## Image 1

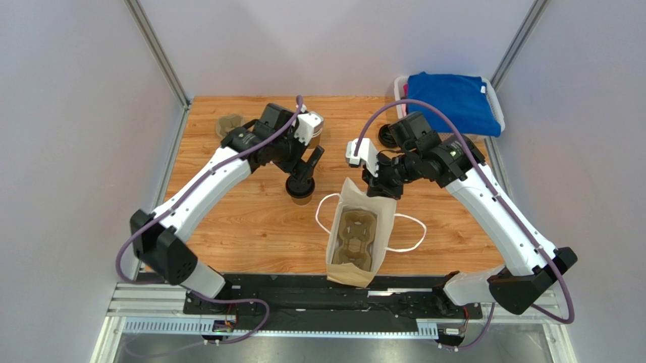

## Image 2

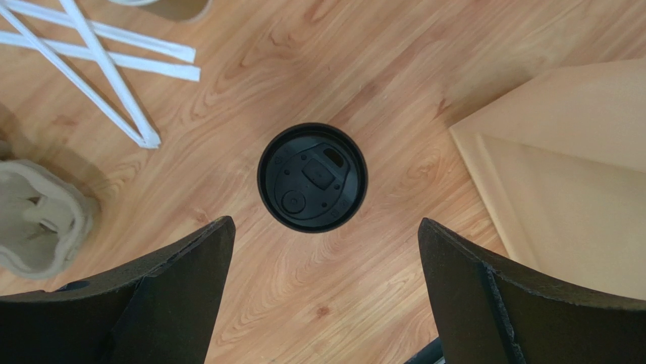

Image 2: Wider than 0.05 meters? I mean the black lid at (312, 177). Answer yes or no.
yes
